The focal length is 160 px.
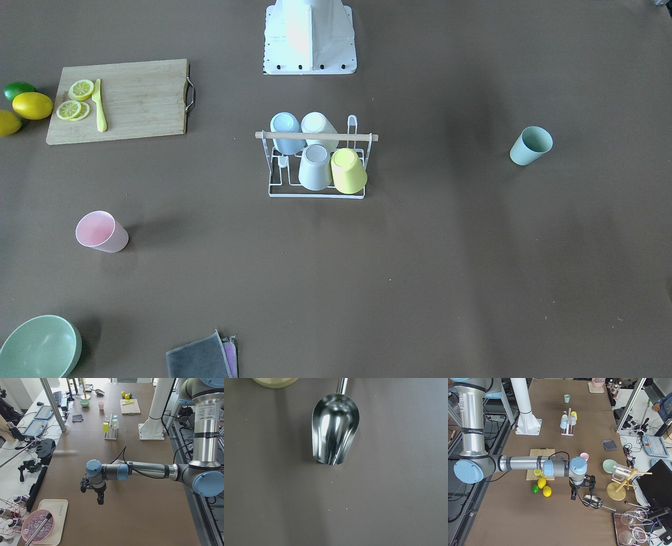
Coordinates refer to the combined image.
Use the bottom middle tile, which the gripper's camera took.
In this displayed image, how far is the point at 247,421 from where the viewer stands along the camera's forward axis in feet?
1.229

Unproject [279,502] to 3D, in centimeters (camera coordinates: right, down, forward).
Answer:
(-12.8, 9.2, 36.6)

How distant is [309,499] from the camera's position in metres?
0.364

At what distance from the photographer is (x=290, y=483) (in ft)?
1.204

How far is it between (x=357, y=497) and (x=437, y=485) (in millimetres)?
176

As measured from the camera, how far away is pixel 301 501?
14.36 inches

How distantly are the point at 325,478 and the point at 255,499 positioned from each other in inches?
6.60

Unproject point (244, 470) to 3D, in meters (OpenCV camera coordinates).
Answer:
(-0.210, 0.020, 0.371)

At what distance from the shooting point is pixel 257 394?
14.81 inches

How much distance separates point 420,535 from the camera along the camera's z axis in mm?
354

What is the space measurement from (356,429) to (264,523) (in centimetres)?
29.1

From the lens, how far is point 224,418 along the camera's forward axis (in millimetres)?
376

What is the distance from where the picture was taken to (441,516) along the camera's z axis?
35.4 centimetres

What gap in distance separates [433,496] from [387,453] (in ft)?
0.446

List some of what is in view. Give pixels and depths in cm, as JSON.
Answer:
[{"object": "metal scoop", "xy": [334, 433], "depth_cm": 34.2}]
